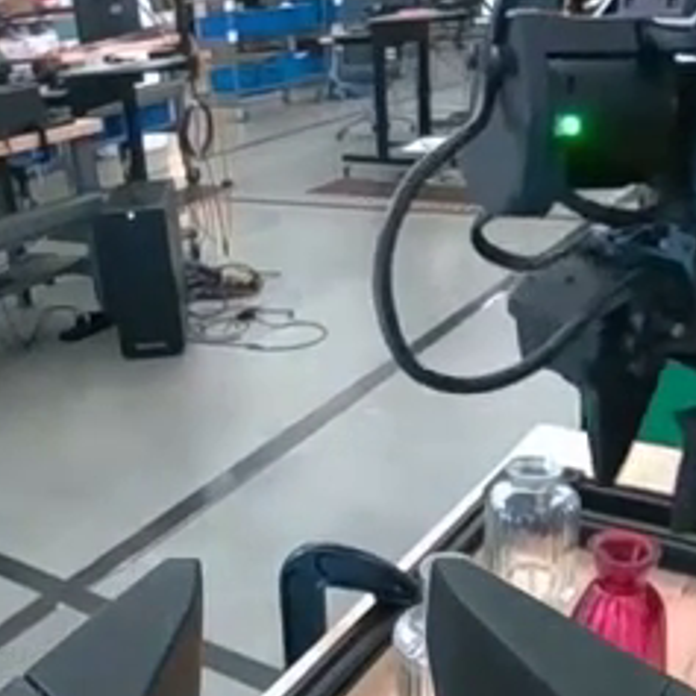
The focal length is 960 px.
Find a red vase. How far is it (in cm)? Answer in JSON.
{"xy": [624, 606], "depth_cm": 52.1}
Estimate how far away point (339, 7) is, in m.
5.828
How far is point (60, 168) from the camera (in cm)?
411.7
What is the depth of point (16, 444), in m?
3.132
